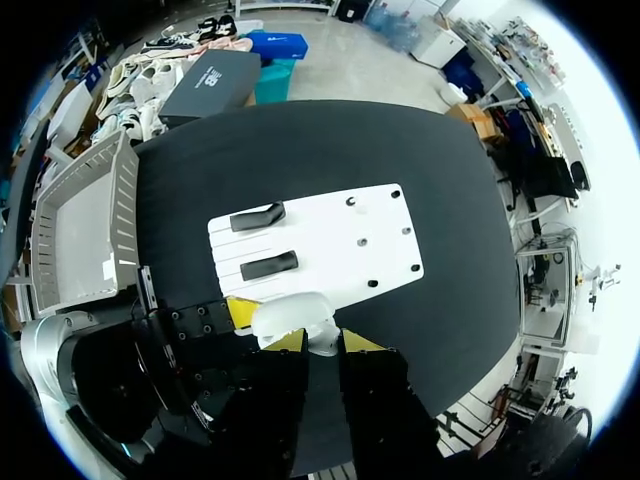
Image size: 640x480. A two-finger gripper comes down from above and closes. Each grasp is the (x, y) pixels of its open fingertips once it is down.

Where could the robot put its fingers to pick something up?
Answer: [[264, 250], [273, 282]]

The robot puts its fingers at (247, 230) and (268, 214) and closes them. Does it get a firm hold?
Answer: No

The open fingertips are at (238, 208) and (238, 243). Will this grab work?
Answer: Yes

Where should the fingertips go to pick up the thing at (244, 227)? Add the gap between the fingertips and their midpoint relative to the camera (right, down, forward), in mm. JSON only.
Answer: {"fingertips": [[254, 206], [262, 237]], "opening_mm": 43, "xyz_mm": [-84, -38, 258]}

